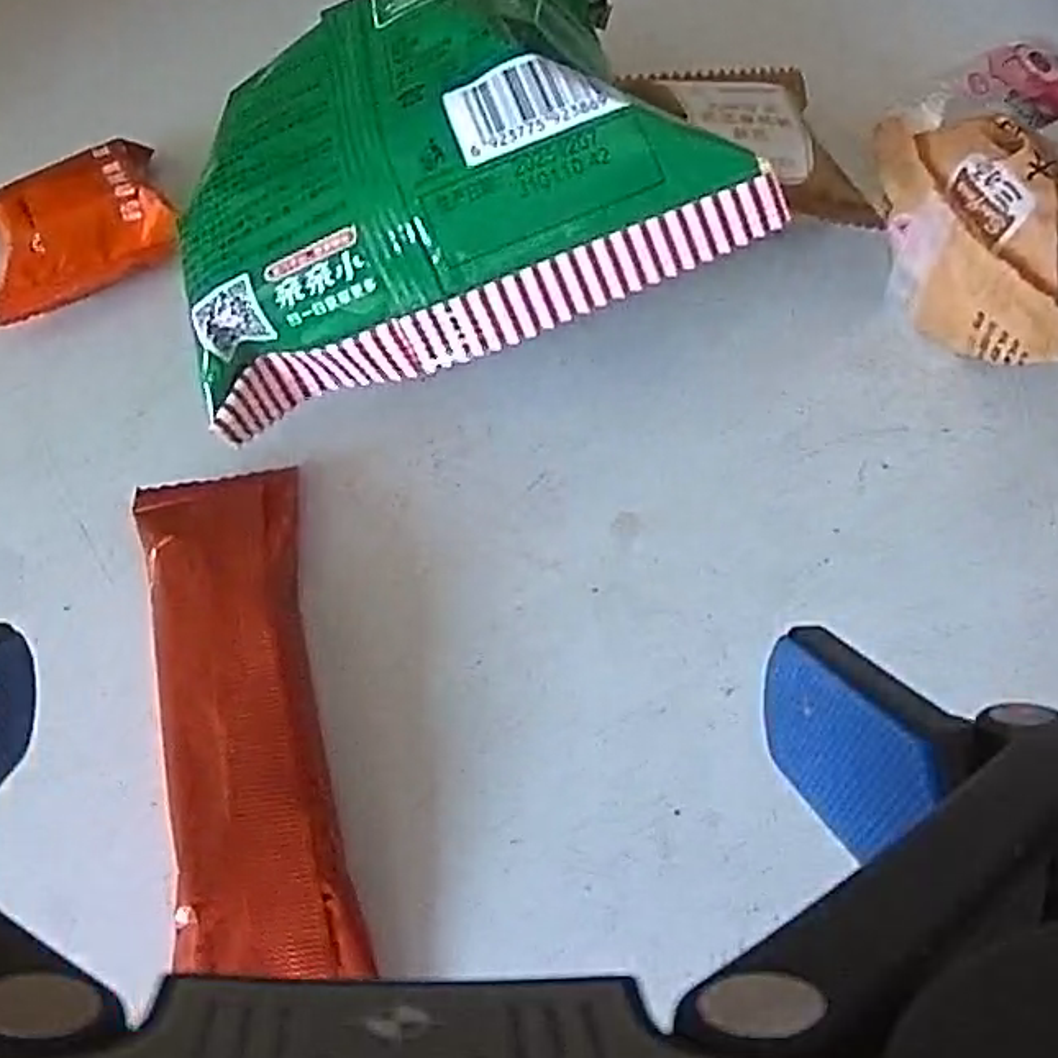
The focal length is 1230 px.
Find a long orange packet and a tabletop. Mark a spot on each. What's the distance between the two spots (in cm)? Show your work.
Long orange packet: at (243, 722), depth ≈ 18.8 cm
Tabletop: at (735, 509), depth ≈ 22.4 cm
Offset in the image plane ≈ 9.3 cm
Depth offset = 22.4 - 18.8 = 3.6 cm
Straight-line distance = √(offset in the image plane² + depth offset²) = √(9.3² + 3.6²) = 10.0 cm
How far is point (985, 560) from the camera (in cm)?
20.6
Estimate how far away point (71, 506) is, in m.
0.25
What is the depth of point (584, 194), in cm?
21.5
